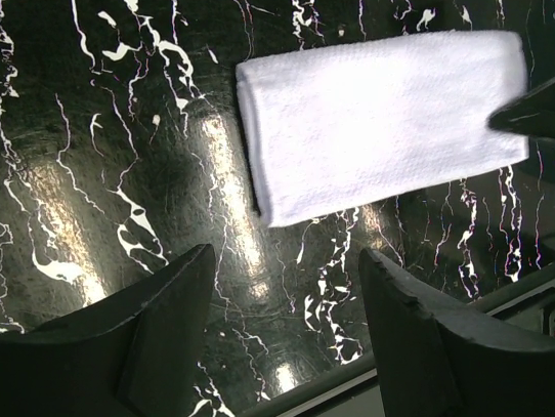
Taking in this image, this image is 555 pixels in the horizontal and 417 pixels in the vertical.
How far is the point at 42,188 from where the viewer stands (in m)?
0.263

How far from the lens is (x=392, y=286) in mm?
103

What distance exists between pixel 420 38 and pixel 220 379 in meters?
0.324

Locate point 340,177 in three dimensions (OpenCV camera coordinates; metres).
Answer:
(0.050, -0.024, 0.312)

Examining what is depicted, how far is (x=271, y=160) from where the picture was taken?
11.35 inches

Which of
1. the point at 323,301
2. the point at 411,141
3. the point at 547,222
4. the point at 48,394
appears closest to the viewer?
the point at 48,394

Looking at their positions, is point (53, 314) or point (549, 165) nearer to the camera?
point (53, 314)

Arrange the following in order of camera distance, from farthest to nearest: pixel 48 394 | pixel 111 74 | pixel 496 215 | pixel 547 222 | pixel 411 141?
pixel 547 222 → pixel 496 215 → pixel 411 141 → pixel 111 74 → pixel 48 394

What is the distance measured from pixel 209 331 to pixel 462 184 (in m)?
0.269

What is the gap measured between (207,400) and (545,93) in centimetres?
37.0

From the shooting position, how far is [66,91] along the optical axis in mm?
255

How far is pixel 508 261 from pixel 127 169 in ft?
1.288

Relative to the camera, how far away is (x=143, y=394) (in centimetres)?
8.4

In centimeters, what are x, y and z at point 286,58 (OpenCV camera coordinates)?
(0.6, -10.5, 28.0)

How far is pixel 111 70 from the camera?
26.1cm

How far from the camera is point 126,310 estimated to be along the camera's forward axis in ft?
0.277

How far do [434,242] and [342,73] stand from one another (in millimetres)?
191

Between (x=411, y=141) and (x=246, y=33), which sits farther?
(x=411, y=141)

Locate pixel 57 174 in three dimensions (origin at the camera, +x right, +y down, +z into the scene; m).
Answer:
(-0.144, -0.022, 0.264)

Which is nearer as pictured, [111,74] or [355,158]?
[111,74]

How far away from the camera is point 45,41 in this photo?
24.6 cm

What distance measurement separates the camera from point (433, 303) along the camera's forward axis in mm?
90

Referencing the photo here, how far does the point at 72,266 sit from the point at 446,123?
31.3 cm
